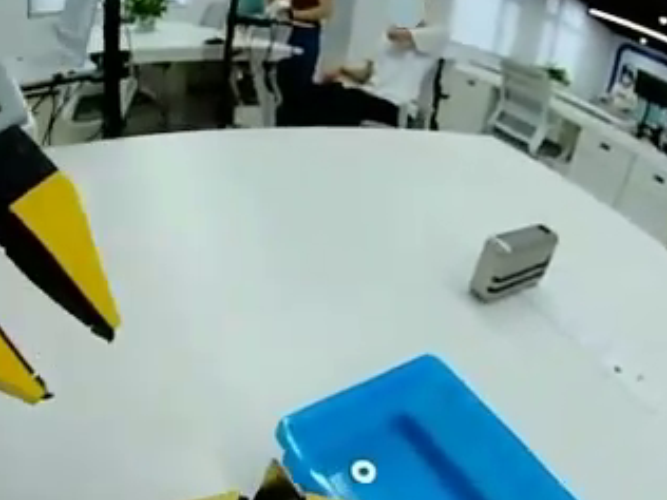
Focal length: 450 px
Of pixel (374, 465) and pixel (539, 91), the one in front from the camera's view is pixel (374, 465).
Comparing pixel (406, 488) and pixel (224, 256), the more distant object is pixel (224, 256).
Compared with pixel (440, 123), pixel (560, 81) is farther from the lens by 1432 millimeters.
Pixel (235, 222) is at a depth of 481 millimeters.
